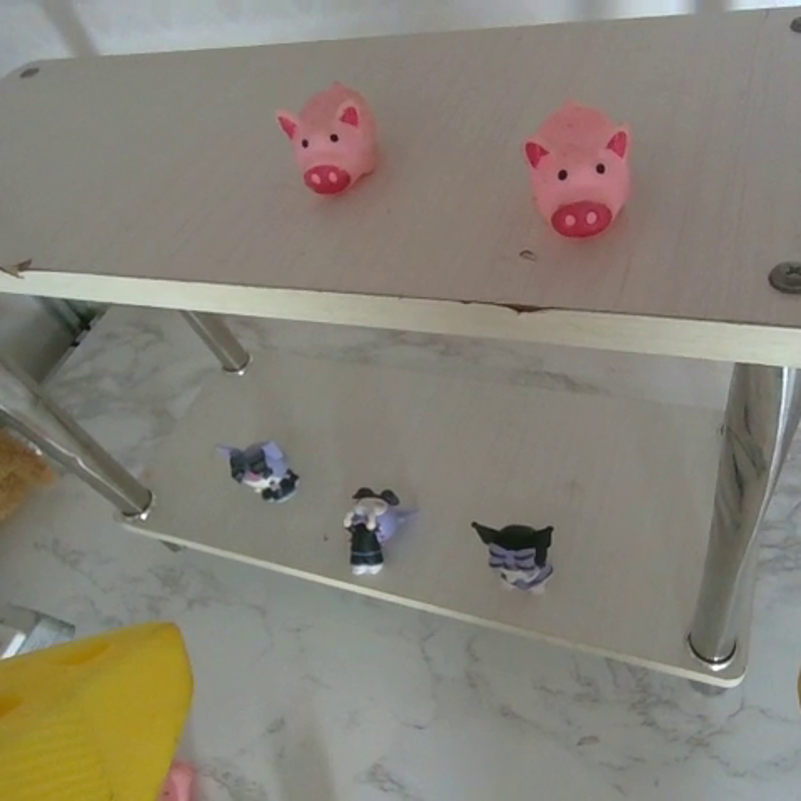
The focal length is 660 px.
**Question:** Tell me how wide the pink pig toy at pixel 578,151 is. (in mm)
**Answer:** 30

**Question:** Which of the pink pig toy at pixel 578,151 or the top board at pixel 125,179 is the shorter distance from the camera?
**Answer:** pink pig toy

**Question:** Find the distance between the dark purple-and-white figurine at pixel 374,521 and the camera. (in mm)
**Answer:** 454

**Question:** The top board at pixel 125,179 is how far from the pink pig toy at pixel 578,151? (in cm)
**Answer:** 22.2

